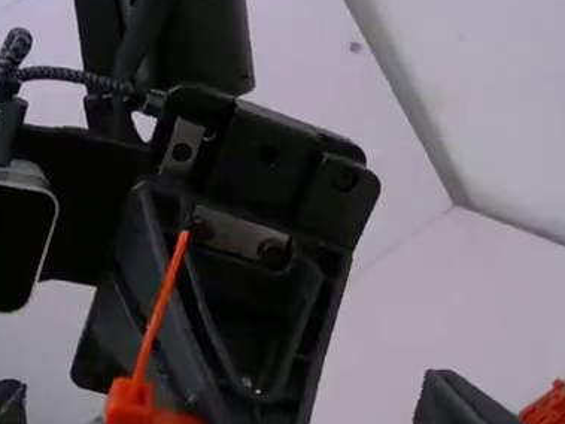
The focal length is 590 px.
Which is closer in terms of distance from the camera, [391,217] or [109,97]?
[109,97]

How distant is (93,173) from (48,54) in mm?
676

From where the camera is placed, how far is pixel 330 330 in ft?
0.502

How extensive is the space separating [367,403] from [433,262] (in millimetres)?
267

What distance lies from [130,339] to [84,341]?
4.0cm

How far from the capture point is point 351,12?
2.883ft

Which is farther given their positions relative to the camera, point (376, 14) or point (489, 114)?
point (376, 14)

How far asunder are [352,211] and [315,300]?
0.032 metres

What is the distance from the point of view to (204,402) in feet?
0.380

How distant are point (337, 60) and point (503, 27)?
0.912 ft

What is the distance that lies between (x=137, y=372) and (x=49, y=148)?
0.091 meters

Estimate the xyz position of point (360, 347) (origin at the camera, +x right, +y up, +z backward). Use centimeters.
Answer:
(10.0, -17.6, -78.7)

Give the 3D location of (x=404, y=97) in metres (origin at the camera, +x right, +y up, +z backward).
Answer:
(0.189, 0.179, -0.931)

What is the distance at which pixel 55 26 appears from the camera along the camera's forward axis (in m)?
0.768

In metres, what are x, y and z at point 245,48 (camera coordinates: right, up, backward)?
(-0.015, 0.066, -0.235)

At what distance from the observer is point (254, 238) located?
168 mm

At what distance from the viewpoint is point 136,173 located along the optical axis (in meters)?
0.187

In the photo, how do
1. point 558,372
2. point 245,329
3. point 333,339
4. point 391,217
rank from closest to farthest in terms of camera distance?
point 245,329 < point 558,372 < point 333,339 < point 391,217

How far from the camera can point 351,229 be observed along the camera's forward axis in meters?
0.179

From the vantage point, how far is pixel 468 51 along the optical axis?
740 mm

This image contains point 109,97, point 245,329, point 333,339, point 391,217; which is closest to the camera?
point 245,329

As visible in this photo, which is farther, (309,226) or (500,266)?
(500,266)

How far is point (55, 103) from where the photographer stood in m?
0.787
